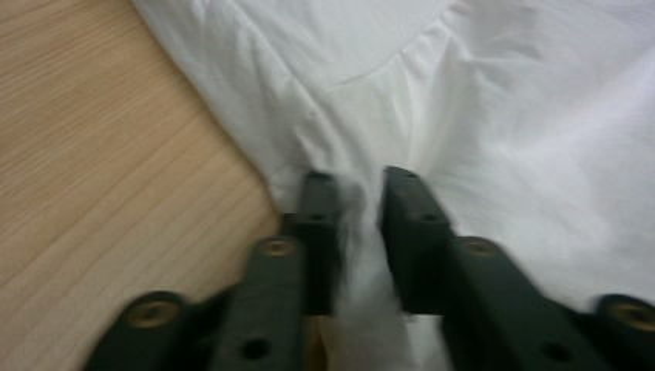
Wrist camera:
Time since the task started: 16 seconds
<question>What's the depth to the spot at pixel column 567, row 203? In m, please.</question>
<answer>~0.130 m.</answer>
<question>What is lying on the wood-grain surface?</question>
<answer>White fabric</answer>
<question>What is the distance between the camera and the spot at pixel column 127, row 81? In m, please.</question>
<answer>~0.129 m.</answer>
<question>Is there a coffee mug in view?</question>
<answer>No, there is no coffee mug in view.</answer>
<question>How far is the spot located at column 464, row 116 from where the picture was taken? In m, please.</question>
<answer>~0.137 m.</answer>
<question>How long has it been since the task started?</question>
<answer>It has been 16 seconds since the task started.</answer>
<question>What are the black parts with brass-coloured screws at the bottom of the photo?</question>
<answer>Gripper fingers</answer>
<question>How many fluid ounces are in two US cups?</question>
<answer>16 fluid ounces</answer>
